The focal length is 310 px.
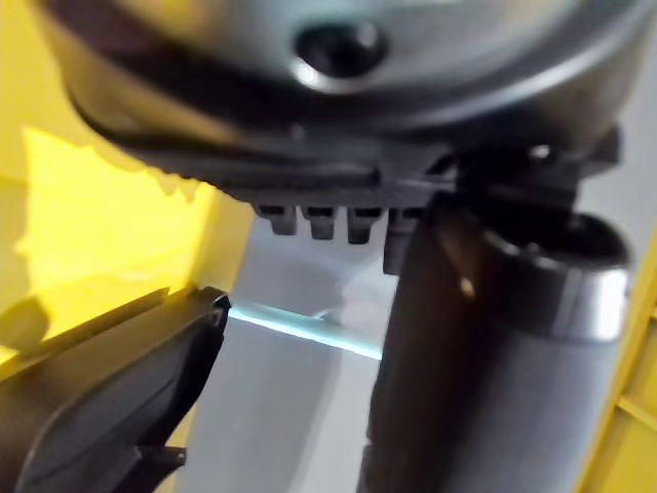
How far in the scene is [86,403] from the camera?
0.524ft

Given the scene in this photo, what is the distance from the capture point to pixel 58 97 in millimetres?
107

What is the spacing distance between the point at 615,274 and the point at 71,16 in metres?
0.08

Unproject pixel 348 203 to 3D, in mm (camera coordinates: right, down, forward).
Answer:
(2, -15, 77)

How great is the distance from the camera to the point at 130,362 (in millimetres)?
186

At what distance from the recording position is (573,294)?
41mm

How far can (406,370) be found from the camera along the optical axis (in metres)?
0.06

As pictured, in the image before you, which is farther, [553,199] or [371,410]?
[371,410]

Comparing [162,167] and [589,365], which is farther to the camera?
[162,167]

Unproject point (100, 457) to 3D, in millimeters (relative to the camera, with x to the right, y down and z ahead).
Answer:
(-148, 118, 186)

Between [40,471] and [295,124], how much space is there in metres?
0.20

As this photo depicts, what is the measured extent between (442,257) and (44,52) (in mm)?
138

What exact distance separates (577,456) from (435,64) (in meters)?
0.06

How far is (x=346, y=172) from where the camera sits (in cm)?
5.9

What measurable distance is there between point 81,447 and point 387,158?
22.1 cm

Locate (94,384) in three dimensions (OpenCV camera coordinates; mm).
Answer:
(-130, 63, 161)

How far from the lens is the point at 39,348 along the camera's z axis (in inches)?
6.28

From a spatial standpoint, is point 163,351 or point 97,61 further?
point 163,351

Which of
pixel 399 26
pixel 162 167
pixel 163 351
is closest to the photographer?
pixel 399 26

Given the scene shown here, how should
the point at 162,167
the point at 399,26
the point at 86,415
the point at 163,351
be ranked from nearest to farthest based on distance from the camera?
1. the point at 399,26
2. the point at 162,167
3. the point at 86,415
4. the point at 163,351

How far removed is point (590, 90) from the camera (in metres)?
0.04

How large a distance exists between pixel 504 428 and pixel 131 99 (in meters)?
0.08

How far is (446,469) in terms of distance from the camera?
5.2 cm
